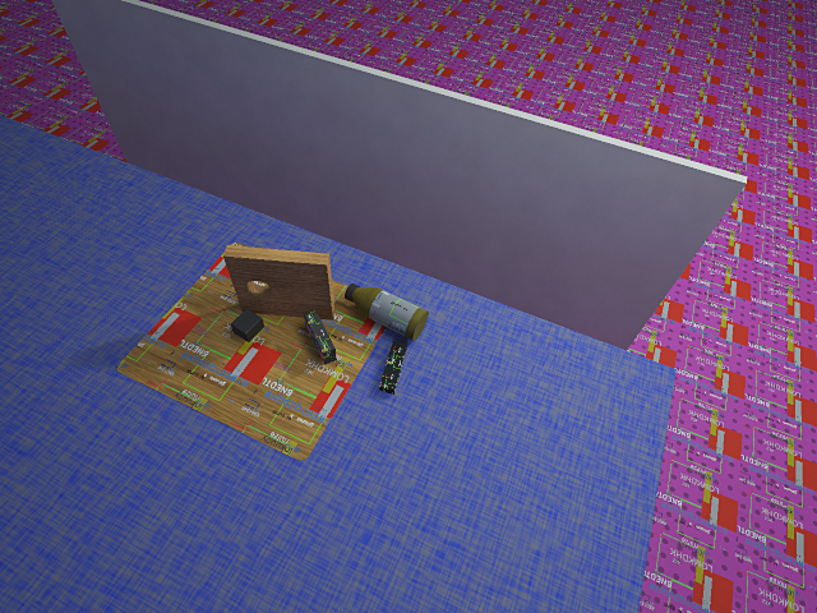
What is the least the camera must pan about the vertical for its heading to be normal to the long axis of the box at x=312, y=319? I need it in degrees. 62
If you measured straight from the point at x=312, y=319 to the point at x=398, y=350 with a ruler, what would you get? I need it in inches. 6.0
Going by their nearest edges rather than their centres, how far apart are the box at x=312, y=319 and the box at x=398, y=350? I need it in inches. 3.2
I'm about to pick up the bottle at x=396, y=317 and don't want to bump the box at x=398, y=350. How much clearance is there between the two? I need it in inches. 0.4
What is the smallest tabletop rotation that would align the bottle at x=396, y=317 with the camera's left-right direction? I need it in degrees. 30
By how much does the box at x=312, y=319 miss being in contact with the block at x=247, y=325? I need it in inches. 2.7
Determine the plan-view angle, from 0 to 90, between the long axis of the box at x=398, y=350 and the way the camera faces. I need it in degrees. 9
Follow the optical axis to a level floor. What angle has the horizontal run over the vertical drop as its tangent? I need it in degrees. 37
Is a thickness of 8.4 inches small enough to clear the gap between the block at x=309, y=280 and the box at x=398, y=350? no
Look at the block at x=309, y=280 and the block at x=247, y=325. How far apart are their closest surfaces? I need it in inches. 0.4
